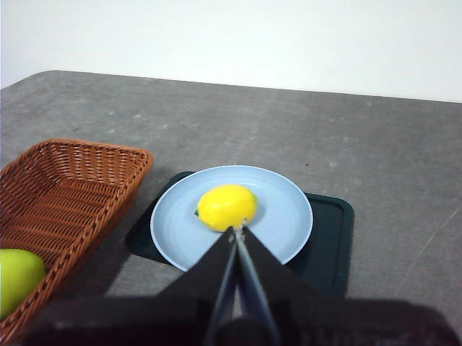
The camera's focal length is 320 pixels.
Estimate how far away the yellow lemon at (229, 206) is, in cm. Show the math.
Real size ≈ 7.4 cm
Edges: (197, 214), (257, 200)
Size in pixels = √((257 − 197)² + (214 − 200)²) = 62 px
Depth = focal length × real size / size in pixels = 320 × 7.4 / 62 = 38.2 cm
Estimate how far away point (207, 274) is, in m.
0.090
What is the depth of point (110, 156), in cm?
47.7
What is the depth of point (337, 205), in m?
0.441
